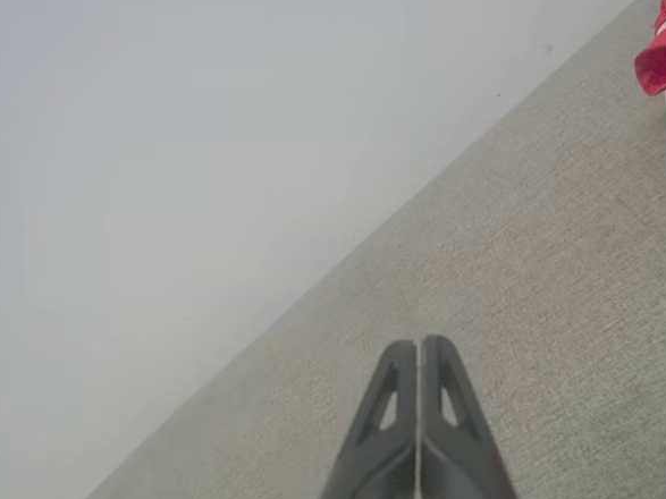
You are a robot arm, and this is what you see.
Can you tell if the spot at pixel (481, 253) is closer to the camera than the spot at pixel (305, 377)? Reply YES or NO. YES.
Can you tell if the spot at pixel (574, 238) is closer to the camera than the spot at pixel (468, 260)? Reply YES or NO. YES.
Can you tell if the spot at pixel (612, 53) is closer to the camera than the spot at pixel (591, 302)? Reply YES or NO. NO.
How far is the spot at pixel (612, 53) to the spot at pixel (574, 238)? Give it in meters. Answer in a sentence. I'd say 0.154 m.
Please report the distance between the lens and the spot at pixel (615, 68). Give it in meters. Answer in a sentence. The spot at pixel (615, 68) sits about 0.306 m away.
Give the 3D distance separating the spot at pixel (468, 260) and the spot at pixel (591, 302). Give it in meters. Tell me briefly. 0.090 m
